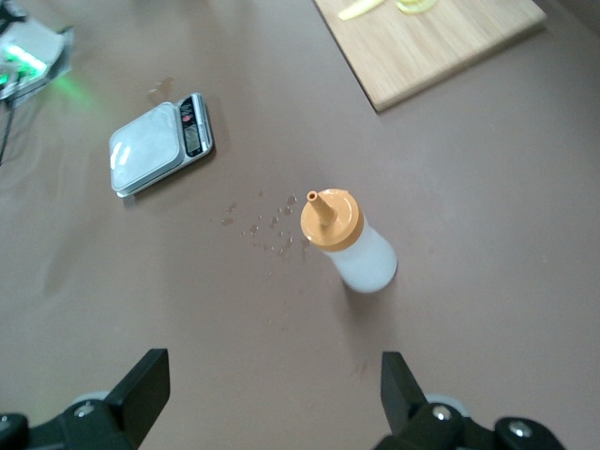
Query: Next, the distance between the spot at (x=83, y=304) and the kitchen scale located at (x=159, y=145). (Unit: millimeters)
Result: 298 millimeters.
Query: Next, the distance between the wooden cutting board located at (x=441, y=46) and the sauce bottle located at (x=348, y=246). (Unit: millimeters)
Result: 368 millimeters.
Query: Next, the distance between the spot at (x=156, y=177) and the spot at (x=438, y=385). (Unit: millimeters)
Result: 526 millimeters.
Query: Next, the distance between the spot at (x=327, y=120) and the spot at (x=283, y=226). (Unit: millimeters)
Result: 179 millimeters.
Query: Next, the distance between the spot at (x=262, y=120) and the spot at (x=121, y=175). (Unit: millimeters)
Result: 267 millimeters.
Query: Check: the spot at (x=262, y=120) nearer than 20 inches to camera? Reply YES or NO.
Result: NO.
